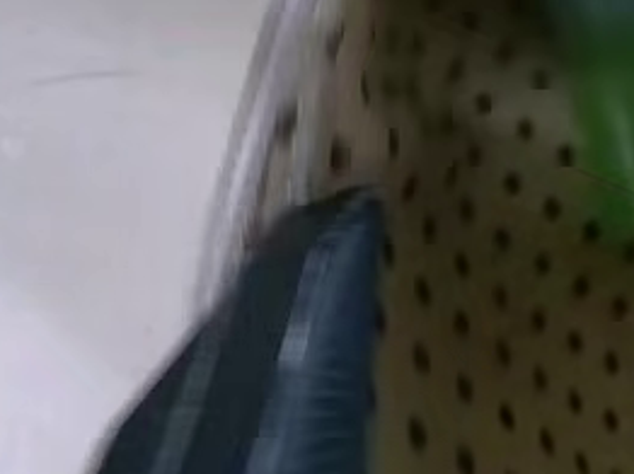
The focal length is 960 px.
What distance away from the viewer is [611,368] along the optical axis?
143 mm

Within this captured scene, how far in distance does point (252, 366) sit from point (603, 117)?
0.275ft

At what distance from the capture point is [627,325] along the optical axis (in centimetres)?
14.3

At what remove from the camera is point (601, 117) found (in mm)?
137

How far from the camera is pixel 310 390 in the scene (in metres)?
0.071

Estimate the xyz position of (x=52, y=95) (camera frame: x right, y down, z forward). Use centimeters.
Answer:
(-4.0, -2.2, 15.4)

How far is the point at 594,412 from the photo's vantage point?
0.139 metres

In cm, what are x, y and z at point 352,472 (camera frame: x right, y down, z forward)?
(0.3, 1.9, 8.1)

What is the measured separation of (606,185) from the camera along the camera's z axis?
0.457 ft

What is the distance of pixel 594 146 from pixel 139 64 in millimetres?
72

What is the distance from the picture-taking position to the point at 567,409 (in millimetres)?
138

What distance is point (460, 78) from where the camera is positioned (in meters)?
0.142

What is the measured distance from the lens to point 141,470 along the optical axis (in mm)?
69

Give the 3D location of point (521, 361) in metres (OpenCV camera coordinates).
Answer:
(0.030, 0.018, 0.139)
